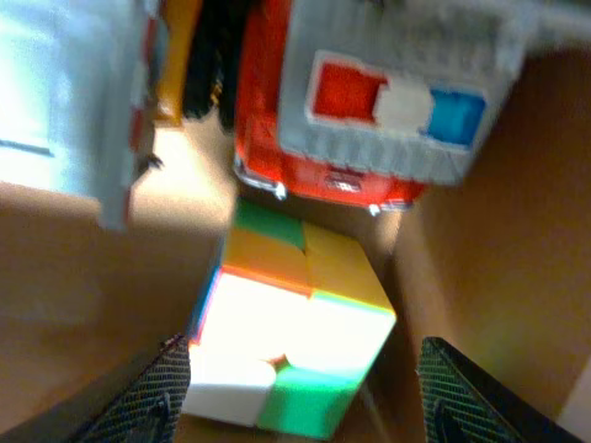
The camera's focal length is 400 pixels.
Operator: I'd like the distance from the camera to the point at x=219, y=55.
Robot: The point at x=219, y=55 sits about 9.0 centimetres away.
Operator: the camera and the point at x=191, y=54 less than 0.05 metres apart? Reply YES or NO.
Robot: NO
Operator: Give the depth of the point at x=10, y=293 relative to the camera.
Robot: That's 15.3 centimetres.
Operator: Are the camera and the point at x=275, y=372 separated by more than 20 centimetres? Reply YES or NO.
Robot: NO
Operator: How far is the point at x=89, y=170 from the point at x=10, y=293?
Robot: Just about 11.3 centimetres.
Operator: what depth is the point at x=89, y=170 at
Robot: 7.4 centimetres or so.
